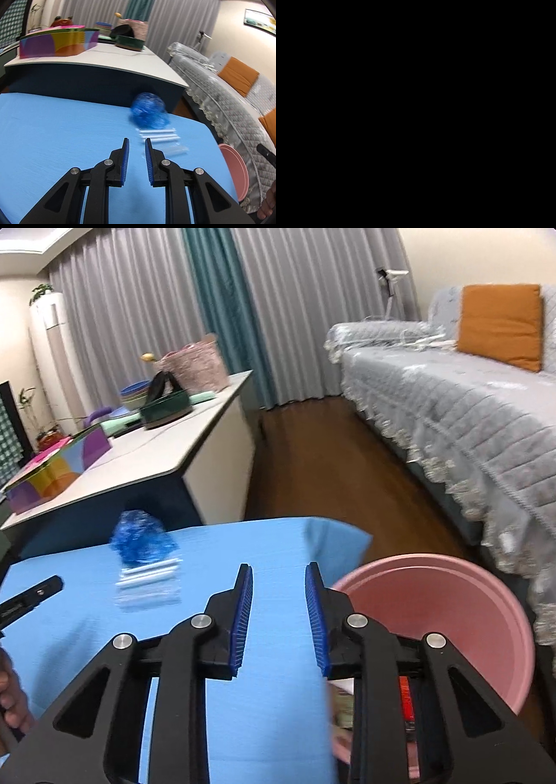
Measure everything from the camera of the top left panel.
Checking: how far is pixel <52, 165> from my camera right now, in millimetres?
120 millimetres.
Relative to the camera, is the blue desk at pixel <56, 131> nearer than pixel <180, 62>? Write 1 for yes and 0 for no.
1
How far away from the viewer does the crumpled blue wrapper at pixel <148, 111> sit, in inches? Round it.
9 inches from the camera.
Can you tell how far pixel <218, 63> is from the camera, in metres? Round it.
Pixel <218, 63> sits about 1.25 metres away.
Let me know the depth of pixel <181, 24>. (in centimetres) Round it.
Pixel <181, 24> sits about 146 centimetres away.
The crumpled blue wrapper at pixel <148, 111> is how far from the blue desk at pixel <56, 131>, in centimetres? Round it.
It's about 19 centimetres.
